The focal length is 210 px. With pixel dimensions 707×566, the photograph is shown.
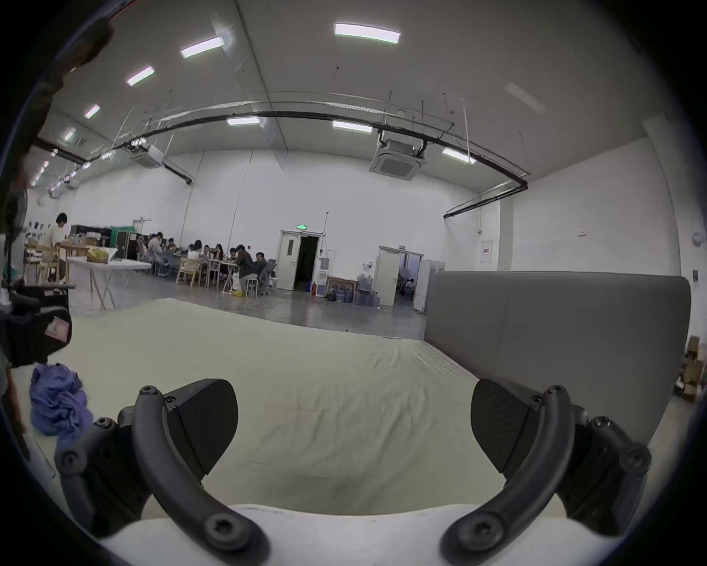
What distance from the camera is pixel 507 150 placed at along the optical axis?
417.0 cm

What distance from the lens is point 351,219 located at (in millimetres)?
7319

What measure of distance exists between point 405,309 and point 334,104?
21.623 feet

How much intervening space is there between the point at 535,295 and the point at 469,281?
0.437 metres

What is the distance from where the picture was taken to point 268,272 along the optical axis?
534.9cm

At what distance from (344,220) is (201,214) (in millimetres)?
5688

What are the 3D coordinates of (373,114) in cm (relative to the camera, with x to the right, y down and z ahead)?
(54.6, -451.4, 439.0)

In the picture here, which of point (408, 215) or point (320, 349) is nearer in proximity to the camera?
point (320, 349)

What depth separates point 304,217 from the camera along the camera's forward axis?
7121mm

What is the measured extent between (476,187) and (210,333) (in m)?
9.663

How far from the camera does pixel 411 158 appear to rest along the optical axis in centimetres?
356.5

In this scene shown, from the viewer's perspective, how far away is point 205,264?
4.891 m

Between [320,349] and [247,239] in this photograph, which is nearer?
[320,349]

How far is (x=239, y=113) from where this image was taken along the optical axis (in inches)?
112.47

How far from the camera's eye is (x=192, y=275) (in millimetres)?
4595

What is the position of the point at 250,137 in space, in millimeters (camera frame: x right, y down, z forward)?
(-3735, -5289, 5810)

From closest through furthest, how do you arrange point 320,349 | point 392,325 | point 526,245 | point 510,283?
point 510,283
point 320,349
point 392,325
point 526,245

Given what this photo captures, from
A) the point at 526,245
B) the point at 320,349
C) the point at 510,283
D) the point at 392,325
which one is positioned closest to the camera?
the point at 510,283

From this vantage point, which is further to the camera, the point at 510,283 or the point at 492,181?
the point at 492,181

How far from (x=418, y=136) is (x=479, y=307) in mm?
3793

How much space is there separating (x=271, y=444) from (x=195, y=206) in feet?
30.465

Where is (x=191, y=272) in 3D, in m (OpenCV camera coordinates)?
(-4.051, -0.282, 4.220)

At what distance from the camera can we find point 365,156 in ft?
22.841
